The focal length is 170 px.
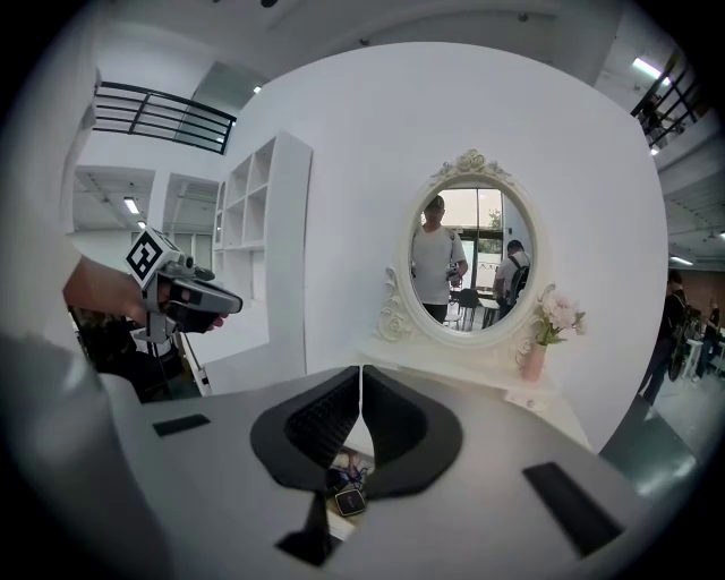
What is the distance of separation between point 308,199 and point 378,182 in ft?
1.507

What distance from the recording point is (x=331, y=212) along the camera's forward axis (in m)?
0.851

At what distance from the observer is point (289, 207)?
843 mm

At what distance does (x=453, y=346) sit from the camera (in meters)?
0.572

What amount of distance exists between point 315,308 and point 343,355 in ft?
1.010

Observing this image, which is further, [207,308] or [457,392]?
[457,392]

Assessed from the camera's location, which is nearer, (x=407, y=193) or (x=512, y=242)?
(x=512, y=242)

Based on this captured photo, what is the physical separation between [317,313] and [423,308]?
59.4 centimetres

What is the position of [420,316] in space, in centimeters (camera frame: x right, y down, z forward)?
(21.9, 11.3, 63.0)

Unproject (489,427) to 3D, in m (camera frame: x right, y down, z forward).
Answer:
(0.363, 0.403, 0.342)

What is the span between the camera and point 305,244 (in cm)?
97.0

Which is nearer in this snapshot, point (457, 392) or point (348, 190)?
point (457, 392)

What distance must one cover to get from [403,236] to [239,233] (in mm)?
1317

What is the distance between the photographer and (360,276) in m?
0.795

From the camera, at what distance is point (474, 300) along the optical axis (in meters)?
0.571

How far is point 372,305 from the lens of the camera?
77.7 centimetres

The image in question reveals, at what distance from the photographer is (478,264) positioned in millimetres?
556

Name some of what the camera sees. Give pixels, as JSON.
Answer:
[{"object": "compact", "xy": [351, 501]}]
